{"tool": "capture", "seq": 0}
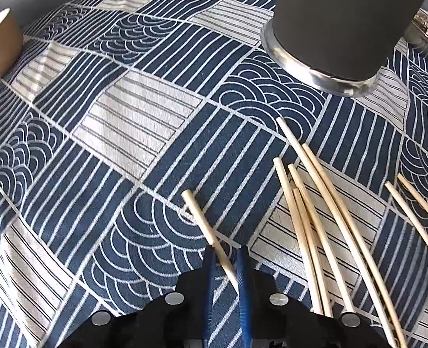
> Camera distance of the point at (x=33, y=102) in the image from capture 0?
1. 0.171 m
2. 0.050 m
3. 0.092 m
1
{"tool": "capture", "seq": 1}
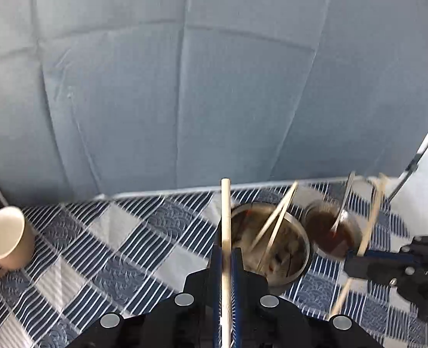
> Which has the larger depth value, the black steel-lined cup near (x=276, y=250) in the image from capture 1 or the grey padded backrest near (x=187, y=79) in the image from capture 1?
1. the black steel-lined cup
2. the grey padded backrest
2
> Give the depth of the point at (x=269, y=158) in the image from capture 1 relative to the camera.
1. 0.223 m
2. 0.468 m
2
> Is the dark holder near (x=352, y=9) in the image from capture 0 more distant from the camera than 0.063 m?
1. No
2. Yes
2
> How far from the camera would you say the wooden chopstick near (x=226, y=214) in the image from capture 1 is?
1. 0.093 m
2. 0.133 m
2
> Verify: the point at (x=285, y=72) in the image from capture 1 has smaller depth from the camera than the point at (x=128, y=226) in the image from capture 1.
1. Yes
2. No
1
